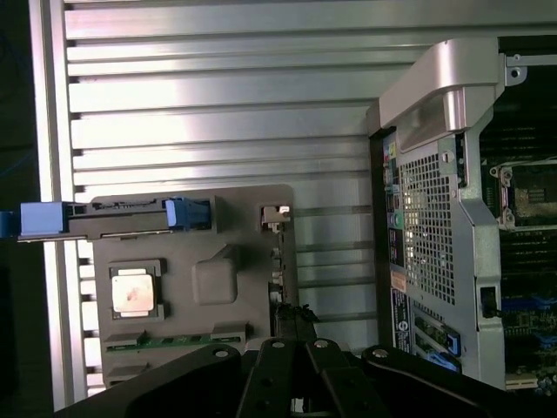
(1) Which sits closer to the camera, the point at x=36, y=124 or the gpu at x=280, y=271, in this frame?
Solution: The gpu at x=280, y=271
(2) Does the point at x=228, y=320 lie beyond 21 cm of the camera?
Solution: Yes
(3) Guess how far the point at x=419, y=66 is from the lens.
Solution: ~24.2 cm
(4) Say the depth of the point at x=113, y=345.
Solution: ~34.5 cm
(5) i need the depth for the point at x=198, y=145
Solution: ~37.9 cm
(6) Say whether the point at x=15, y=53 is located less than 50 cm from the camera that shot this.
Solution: No
